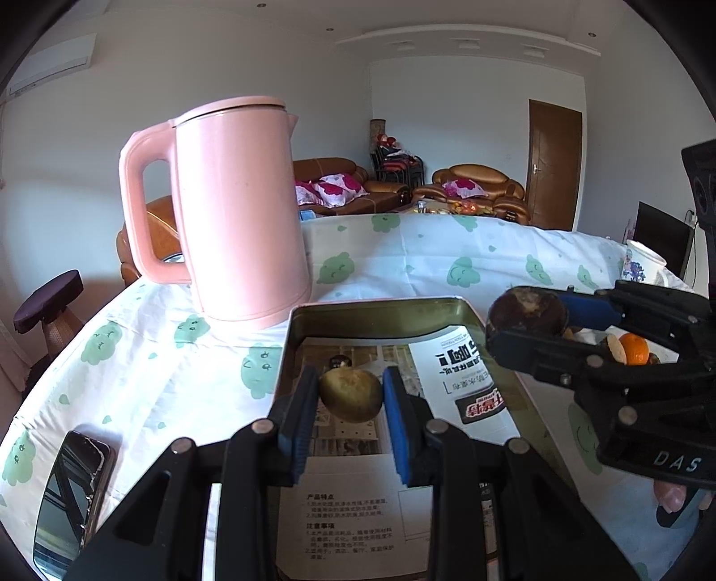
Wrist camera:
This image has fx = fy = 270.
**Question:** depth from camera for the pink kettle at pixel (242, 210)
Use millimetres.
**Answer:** 221 mm.

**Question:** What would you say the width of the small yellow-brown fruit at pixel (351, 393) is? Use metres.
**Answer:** 0.030 m.

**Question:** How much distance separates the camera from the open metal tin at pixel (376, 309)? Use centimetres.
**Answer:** 23.0 cm.

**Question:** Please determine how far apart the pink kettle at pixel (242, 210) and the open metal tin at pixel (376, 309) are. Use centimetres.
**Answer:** 14.8 cm.

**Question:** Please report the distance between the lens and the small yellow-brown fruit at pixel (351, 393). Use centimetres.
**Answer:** 10.8 cm.

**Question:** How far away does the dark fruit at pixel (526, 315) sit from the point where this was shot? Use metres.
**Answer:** 0.104 m.

